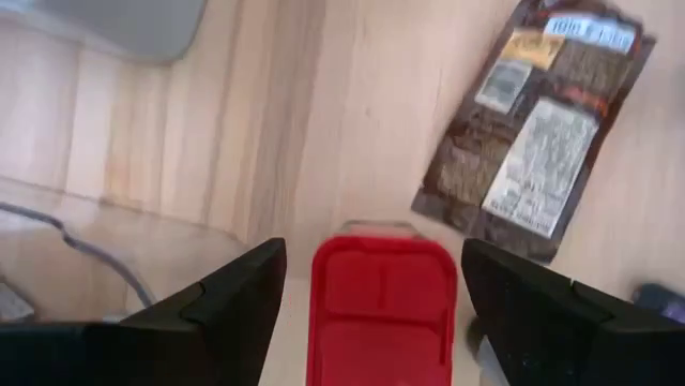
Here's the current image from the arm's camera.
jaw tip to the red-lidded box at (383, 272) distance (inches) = 0.3
